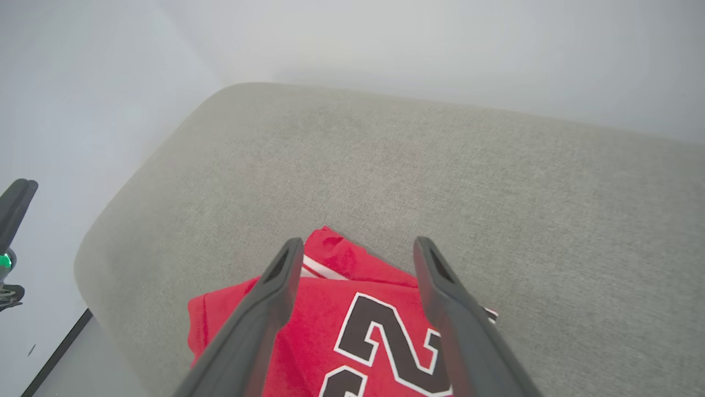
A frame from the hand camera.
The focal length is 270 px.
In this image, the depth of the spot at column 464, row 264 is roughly 10 in.
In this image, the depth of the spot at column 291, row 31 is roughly 23 in.
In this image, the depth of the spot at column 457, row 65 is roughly 18 in.
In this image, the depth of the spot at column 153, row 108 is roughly 34 in.
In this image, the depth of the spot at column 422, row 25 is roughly 17 in.
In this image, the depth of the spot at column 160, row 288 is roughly 14 in.
